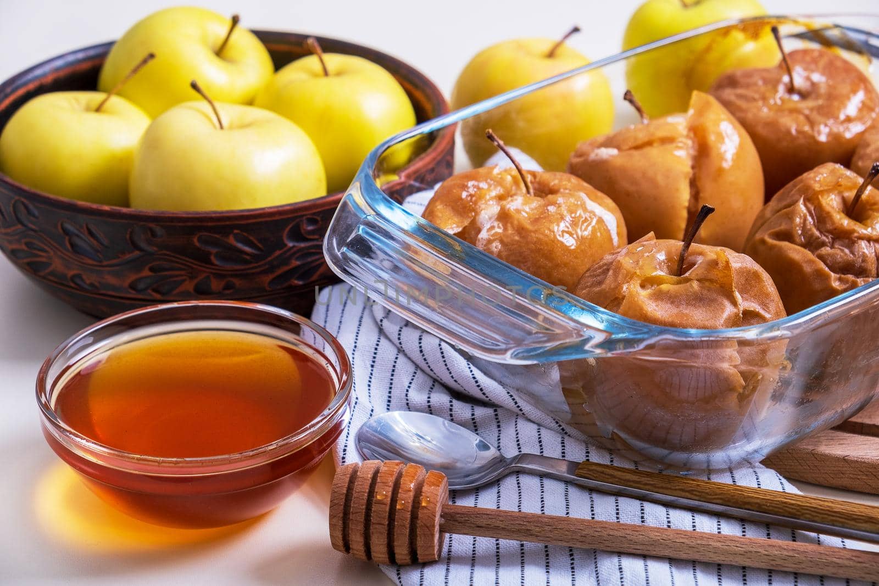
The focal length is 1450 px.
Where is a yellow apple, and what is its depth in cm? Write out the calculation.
Pixel: (223, 160)
Edges: (135, 162), (320, 160)
Size in pixels = √((320 − 135)² + (162 − 160)²) = 185 px
Real size ≈ 7.3 cm
Depth = focal length × real size / size in pixels = 1450 × 7.3 / 185 = 57.2 cm
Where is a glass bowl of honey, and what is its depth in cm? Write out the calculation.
Pixel: (195, 409)
Edges: (42, 417), (348, 399)
Size in pixels = √((348 − 42)² + (417 − 399)²) = 307 px
Real size ≈ 10.5 cm
Depth = focal length × real size / size in pixels = 1450 × 10.5 / 307 = 49.6 cm
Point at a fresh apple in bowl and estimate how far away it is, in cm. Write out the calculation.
Pixel: (187, 59)
Edges: (105, 62), (270, 55)
Size in pixels = √((270 − 105)² + (62 − 55)²) = 165 px
Real size ≈ 7.4 cm
Depth = focal length × real size / size in pixels = 1450 × 7.4 / 165 = 65.0 cm
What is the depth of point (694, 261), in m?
0.472
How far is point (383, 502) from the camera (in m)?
0.453
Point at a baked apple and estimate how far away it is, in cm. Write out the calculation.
Pixel: (681, 369)
Edges: (672, 450), (702, 215)
Size in pixels = √((702 − 672)² + (450 − 215)²) = 237 px
Real size ≈ 7.6 cm
Depth = focal length × real size / size in pixels = 1450 × 7.6 / 237 = 46.5 cm
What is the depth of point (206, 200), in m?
0.570
